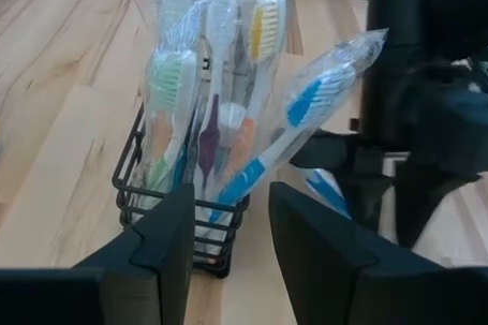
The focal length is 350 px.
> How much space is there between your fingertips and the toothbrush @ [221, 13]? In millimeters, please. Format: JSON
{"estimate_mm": 84}
